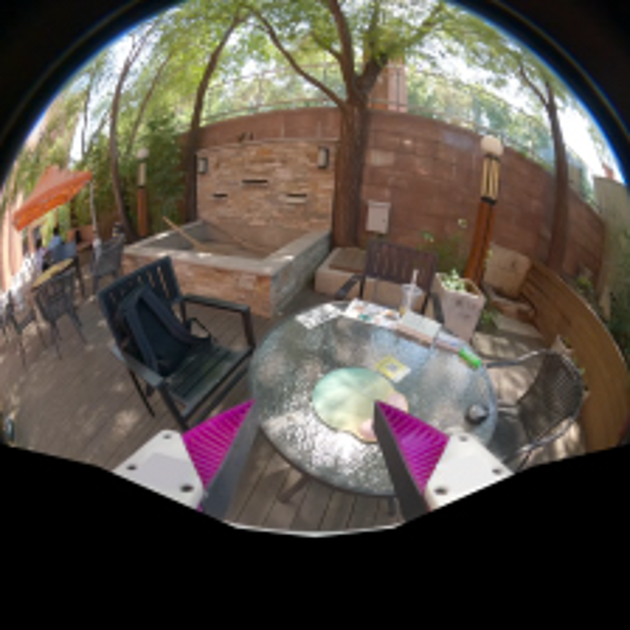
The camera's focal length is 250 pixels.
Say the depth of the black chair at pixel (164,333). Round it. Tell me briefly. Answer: 1.0 meters from the camera.
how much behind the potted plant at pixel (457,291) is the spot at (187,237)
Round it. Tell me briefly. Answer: It's 1.5 meters farther away.
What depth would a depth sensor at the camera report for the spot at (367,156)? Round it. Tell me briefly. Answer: It's roughly 3.0 meters from the lens.
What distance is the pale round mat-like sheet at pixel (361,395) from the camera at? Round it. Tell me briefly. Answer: 0.6 meters or so.
